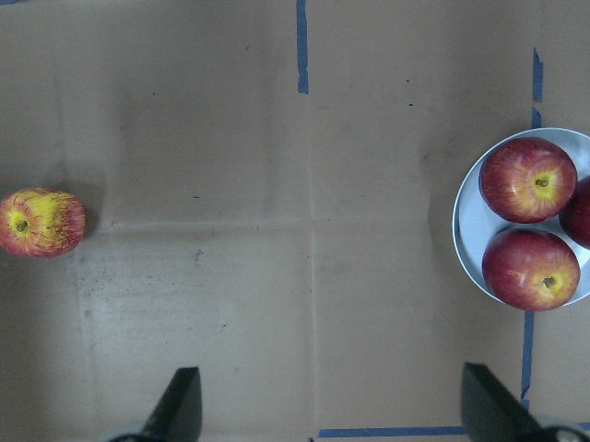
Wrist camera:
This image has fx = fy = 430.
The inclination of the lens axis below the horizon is 83 degrees.
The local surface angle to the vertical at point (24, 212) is 82 degrees.
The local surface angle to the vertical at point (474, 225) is 83 degrees.
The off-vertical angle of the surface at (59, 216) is 20 degrees.
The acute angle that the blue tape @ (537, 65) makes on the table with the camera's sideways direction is 87 degrees.
